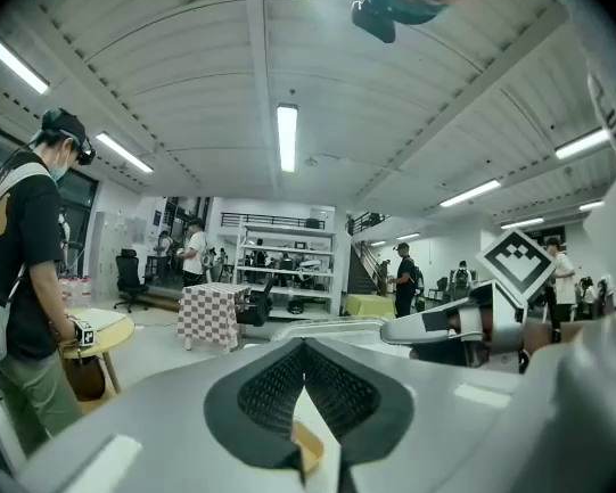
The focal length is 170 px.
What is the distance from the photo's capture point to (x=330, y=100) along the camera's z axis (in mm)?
1585

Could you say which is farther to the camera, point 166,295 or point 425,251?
point 425,251

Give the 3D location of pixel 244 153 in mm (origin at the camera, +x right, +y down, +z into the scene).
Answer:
(-1063, -1585, 2606)

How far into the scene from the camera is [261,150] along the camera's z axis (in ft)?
8.37

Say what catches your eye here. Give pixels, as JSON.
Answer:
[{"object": "tan board", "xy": [308, 446]}]

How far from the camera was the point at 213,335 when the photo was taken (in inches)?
62.98

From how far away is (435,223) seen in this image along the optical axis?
4640 mm

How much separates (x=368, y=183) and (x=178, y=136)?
3550 mm

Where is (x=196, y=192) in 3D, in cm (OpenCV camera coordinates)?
(-271.1, -133.3, 366.6)

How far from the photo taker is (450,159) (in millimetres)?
2087

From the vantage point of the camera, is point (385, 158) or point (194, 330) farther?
point (385, 158)

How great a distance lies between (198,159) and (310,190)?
2.47 m

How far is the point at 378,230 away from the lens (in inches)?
220.17

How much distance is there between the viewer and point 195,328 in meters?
1.59

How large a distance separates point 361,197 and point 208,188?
3622mm

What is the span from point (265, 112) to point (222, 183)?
8.772 feet

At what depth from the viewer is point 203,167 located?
296.9 centimetres

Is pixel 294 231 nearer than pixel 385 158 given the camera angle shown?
No
